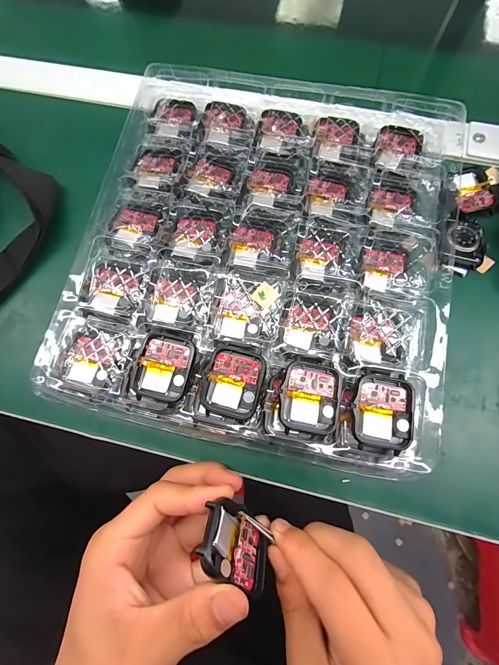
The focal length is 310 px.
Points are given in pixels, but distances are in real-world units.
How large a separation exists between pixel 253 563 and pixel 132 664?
6.8 centimetres

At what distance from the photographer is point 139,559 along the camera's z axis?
18.0 cm

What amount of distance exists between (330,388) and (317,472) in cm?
6.4

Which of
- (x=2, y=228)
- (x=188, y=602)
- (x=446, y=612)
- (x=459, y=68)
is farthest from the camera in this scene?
(x=446, y=612)

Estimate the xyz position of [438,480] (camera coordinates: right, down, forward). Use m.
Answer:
(0.129, 0.101, 0.213)

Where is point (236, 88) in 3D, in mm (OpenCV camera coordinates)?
(-11, -212, 271)

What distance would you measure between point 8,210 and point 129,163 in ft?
0.42

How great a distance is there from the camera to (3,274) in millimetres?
261

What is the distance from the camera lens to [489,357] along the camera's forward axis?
0.24 metres

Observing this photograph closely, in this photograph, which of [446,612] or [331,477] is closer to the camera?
[331,477]

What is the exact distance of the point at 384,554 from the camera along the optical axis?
0.84 metres

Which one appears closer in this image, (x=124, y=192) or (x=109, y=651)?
(x=109, y=651)

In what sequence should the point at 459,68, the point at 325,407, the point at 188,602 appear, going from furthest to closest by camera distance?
1. the point at 459,68
2. the point at 325,407
3. the point at 188,602

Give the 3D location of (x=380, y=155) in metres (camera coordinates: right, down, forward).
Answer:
(0.110, -0.148, 0.260)

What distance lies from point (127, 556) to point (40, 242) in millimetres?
244

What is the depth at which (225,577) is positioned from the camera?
0.495 ft

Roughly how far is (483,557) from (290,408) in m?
0.95

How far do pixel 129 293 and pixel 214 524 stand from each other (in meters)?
0.16

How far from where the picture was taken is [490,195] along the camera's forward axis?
0.852 ft

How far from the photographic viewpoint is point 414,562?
0.83 metres

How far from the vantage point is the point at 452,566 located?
84.9cm

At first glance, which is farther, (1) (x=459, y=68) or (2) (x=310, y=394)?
(1) (x=459, y=68)

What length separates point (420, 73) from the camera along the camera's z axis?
0.62 metres
